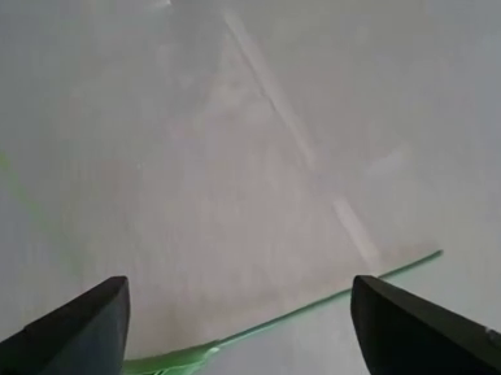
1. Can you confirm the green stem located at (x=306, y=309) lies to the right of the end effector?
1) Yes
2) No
1
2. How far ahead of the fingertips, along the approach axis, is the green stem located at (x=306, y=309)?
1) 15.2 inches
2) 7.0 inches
2
